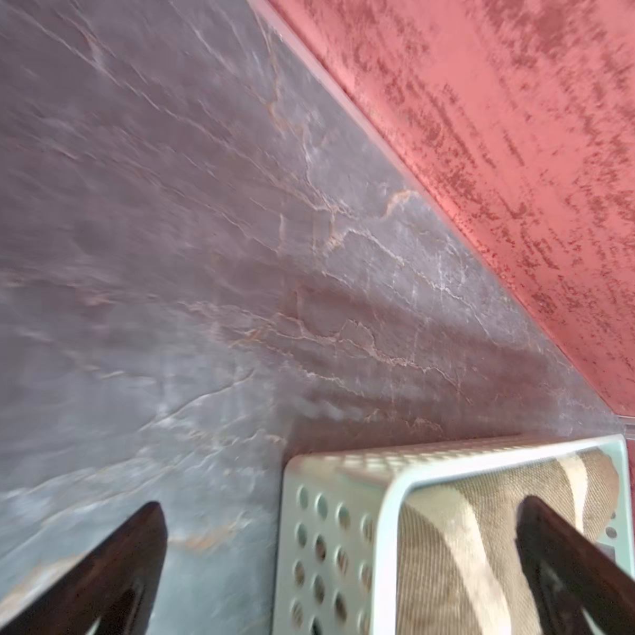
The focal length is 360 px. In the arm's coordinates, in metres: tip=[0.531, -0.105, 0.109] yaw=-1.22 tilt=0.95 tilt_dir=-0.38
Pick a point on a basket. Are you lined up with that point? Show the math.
Basket: at (344, 490)
Spot straight below the gripper: (206, 462)
Offset right in the picture ~ 0.034 m
Offset up in the picture ~ -0.007 m
Picture right, in the arm's axes = (cos(yaw), sin(yaw)) = (cos(-1.22), sin(-1.22)) = (0.344, -0.939)
Picture up, in the arm's axes = (-sin(yaw), cos(yaw)) = (0.939, 0.344)
Move = offset right * picture right + offset up * picture up = 0.034 * (0.344, -0.939) + (-0.007) * (0.939, 0.344) = (0.005, -0.034) m
Goal = tip + move = (0.531, -0.105) + (0.005, -0.034) = (0.536, -0.139) m
Length of the move = sqrt(0.005**2 + (-0.034)**2) = 0.034 m
Lined up (within 0.02 m)? 0.034 >= 0.02, so no
